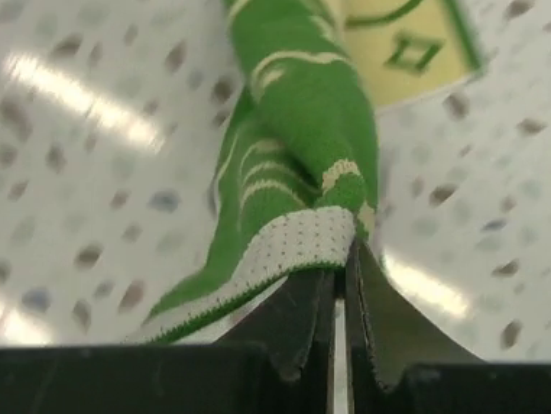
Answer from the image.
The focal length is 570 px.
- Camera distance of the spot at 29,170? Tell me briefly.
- 40.0 centimeters, roughly.
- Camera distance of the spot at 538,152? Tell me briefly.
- 42.1 centimeters, roughly.
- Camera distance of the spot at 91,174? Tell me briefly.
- 40.2 centimeters, roughly.
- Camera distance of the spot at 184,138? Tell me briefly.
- 40.8 centimeters, roughly.
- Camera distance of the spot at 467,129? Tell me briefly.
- 42.0 centimeters, roughly.
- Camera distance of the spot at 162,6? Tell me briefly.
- 41.9 centimeters, roughly.
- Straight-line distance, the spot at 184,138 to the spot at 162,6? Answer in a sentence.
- That's roughly 10.0 centimeters.
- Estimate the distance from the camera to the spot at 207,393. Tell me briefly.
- Approximately 3.4 centimeters.
